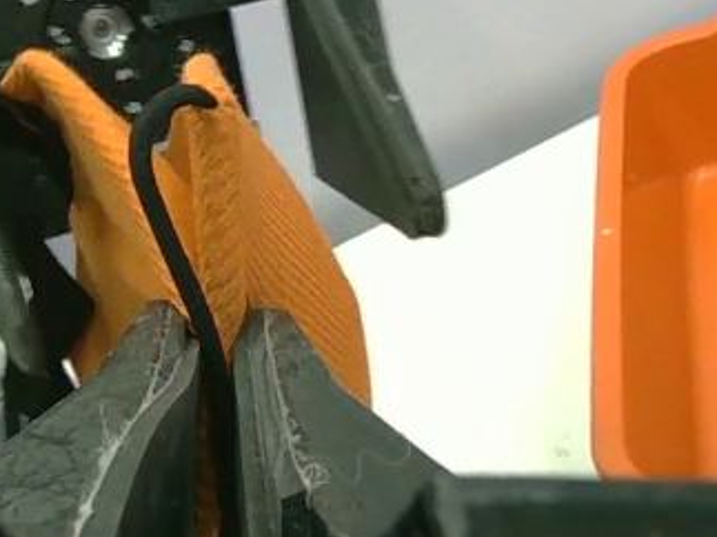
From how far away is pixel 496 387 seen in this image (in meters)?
0.665

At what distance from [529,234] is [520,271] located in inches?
1.52

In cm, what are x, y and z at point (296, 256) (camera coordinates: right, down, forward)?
(-1.0, -0.2, 14.9)

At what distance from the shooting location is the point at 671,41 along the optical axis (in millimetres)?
670

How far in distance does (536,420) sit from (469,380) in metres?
0.061

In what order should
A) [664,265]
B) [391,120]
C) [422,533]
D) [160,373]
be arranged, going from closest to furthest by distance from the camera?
[422,533] → [160,373] → [391,120] → [664,265]

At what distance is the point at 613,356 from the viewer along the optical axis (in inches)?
20.06

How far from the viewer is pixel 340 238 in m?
0.857

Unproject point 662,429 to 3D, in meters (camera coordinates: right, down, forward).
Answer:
(0.155, 0.082, 0.527)

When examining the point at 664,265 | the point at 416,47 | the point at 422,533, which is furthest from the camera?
the point at 416,47

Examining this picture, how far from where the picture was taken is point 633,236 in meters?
0.590

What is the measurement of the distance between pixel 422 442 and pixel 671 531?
0.631 metres

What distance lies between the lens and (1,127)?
0.645 ft

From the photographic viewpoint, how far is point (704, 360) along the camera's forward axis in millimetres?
615

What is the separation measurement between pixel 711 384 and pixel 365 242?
31.5 centimetres

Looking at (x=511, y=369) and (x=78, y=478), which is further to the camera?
(x=511, y=369)

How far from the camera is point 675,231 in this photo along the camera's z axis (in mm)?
680

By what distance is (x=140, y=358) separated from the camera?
11.5 cm

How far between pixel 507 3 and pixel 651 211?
23.7 cm

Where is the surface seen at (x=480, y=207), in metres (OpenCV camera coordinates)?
(0.096, -0.050, 0.799)

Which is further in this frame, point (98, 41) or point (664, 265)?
point (664, 265)

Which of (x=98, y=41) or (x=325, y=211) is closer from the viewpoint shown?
(x=98, y=41)
